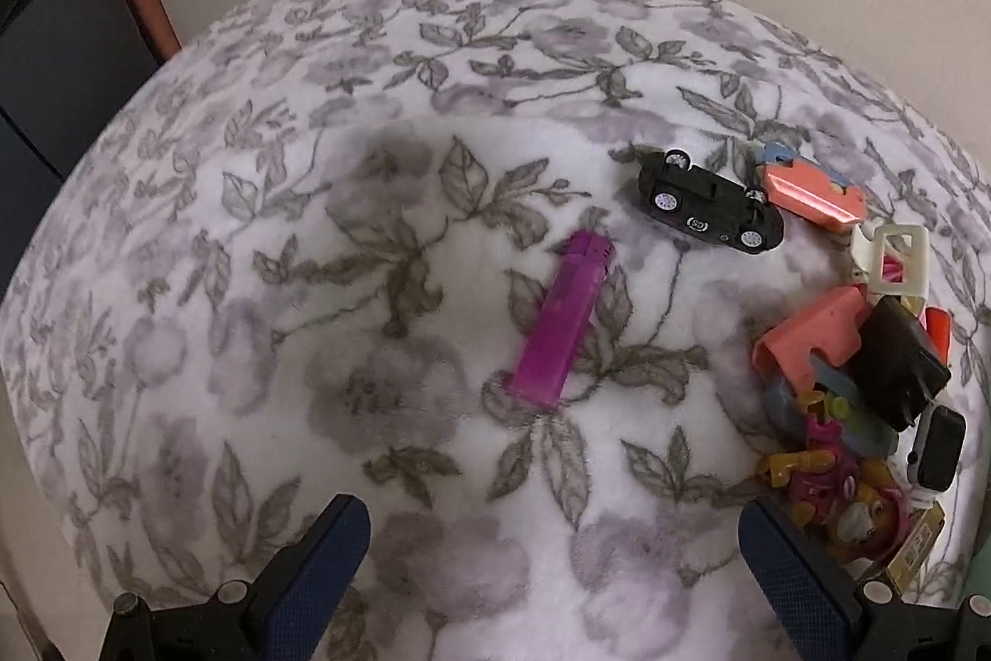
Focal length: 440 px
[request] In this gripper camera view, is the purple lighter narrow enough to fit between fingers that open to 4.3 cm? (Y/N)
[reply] Y
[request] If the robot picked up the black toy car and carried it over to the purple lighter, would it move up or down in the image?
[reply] down
